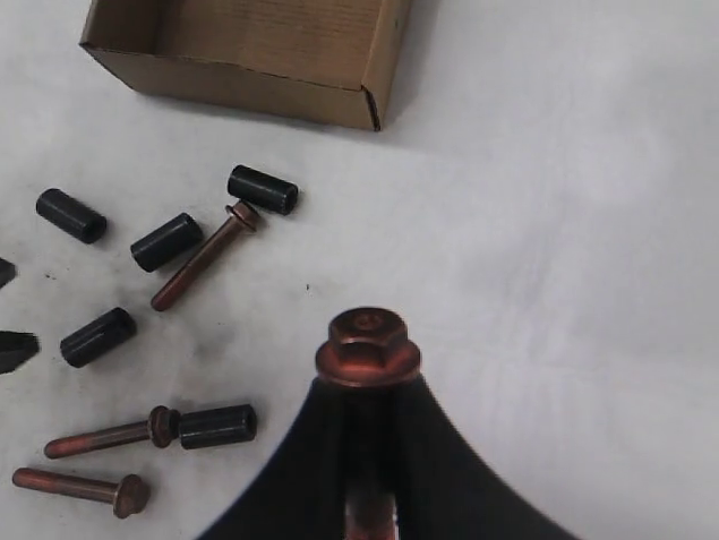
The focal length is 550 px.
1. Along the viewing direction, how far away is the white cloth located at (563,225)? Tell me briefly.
Looks like 27.7 centimetres.
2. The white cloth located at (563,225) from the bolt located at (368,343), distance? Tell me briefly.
20.6 centimetres or so.
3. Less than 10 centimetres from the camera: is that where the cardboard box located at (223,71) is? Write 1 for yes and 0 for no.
0
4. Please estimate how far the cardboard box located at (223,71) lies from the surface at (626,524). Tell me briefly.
~27.9 centimetres
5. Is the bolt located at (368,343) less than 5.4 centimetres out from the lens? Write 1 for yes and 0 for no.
0
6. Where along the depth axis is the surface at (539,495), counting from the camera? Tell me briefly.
26.5 centimetres.
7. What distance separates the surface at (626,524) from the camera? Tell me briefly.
It's 26.0 centimetres away.
